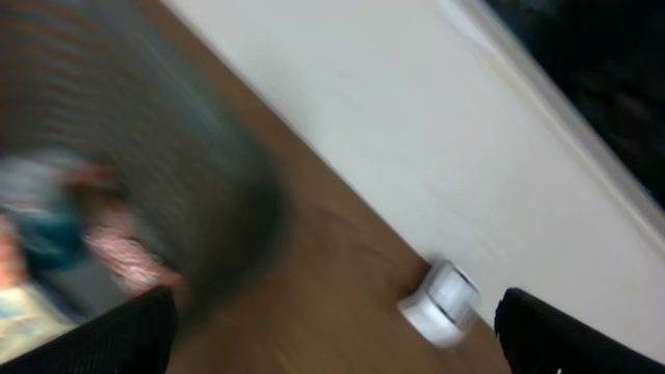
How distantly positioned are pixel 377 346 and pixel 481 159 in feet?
1.150

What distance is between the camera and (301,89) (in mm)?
589

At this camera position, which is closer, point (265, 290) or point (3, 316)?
point (3, 316)

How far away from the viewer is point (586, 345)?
65 mm

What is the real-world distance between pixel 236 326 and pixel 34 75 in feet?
1.442

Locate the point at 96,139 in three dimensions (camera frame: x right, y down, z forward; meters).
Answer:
(-0.314, -0.063, 0.438)

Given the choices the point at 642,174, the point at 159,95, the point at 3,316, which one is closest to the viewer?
the point at 3,316

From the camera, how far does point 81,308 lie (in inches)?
14.24

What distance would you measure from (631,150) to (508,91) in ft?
0.622

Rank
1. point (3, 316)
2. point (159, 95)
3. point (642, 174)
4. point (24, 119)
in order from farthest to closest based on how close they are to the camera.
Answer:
point (159, 95), point (642, 174), point (24, 119), point (3, 316)

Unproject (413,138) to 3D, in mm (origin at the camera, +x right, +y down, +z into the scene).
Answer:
(123, -78, 539)

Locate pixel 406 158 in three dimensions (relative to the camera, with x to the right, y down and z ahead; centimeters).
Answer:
(11.9, -4.9, 56.7)

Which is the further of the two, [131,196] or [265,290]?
[265,290]

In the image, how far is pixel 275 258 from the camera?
1.763ft

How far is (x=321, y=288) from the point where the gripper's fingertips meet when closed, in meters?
0.482

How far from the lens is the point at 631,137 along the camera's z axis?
0.443m

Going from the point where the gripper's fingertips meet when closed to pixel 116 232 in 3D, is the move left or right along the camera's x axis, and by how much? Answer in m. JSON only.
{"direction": "left", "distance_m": 0.257}

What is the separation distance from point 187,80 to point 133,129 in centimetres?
13.9

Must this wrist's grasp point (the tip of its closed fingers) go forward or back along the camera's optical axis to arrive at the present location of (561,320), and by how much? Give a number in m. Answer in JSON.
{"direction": "back", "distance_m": 0.022}

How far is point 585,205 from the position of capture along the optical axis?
1.541ft

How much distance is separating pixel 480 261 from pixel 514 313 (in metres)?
0.586

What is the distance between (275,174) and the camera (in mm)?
602

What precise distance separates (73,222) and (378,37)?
45.2 cm

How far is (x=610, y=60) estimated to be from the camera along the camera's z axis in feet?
1.333

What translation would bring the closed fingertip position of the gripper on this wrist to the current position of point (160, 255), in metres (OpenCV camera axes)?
(-0.216, 0.050, 0.320)

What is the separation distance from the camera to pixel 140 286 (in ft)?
1.276
